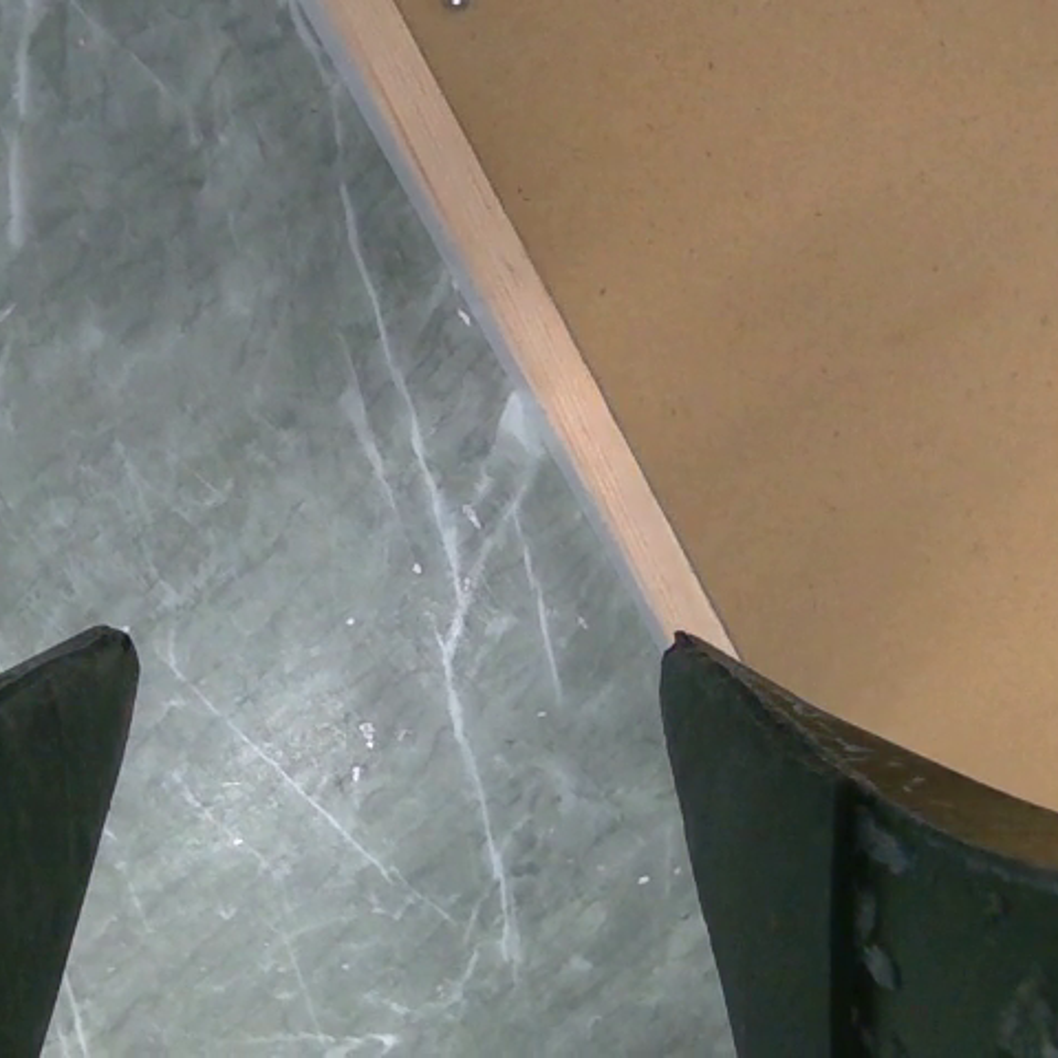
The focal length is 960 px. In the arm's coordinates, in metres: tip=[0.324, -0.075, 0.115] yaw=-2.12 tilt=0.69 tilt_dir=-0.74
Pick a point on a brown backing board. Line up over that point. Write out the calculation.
Brown backing board: pixel (944, 241)
Spot straight below the gripper: (350, 519)
Offset right in the picture ≈ 0.154 m
Offset up in the picture ≈ 0.073 m
Picture right, in the arm's axes = (cos(yaw), sin(yaw)) = (cos(-2.12), sin(-2.12)) = (-0.522, -0.853)
Picture up, in the arm's axes = (-sin(yaw), cos(yaw)) = (0.853, -0.522)
Move = offset right × picture right + offset up × picture up = 0.154 × (-0.522, -0.853) + 0.073 × (0.853, -0.522) = (-0.018, -0.169) m
New position = tip + move = (0.324, -0.075) + (-0.018, -0.169) = (0.306, -0.244) m
Length of the move = √((-0.018)² + (-0.169)²) = 0.170 m
Already lined up (within 0.02 m)? 0.170 ≥ 0.02, so no
